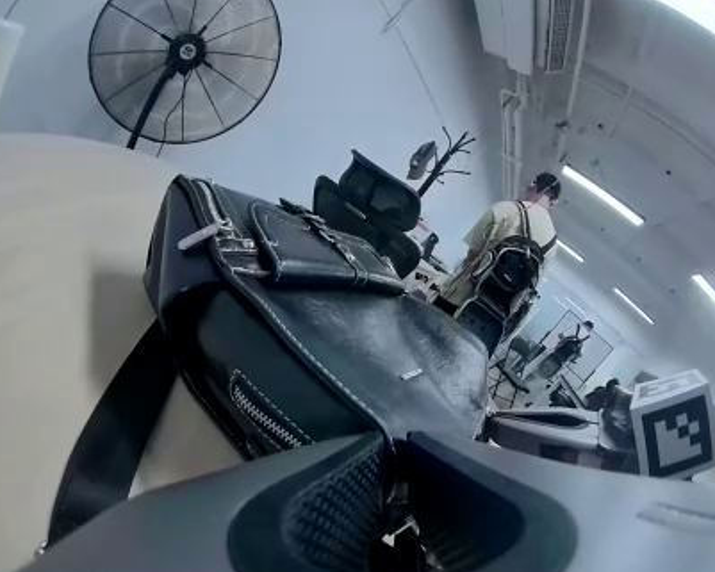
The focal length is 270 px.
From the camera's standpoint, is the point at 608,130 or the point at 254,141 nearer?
the point at 254,141

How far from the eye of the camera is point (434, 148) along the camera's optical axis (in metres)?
1.595

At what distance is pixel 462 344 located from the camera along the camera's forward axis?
0.856 feet

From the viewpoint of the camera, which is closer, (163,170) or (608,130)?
(163,170)

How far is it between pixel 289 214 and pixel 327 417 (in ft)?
0.611

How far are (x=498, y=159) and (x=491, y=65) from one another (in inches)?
80.08

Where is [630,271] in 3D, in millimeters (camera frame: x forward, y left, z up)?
(3462, -4871, 364)

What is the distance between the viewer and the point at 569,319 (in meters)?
3.809

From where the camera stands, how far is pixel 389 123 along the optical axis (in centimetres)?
213.4

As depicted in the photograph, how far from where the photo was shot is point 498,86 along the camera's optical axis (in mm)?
2479

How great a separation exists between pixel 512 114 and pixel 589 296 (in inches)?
145.96

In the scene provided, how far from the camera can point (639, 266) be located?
10.605 feet

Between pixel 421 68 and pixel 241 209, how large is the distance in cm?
256.6

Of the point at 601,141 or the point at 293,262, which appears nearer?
the point at 293,262

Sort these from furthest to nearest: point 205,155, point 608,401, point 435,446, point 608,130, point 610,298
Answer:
point 610,298, point 608,130, point 205,155, point 608,401, point 435,446

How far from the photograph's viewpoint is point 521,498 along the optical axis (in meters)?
0.046

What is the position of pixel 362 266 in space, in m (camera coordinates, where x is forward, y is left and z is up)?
(0.256, -0.005, 0.019)

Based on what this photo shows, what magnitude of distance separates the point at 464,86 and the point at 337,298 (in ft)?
10.679

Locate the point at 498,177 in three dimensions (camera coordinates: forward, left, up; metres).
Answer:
(4.496, -2.586, 2.095)

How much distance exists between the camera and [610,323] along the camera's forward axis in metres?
3.679

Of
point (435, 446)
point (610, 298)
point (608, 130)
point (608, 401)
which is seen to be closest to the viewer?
point (435, 446)

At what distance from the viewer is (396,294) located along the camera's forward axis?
30.9 cm

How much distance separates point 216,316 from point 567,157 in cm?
457.1
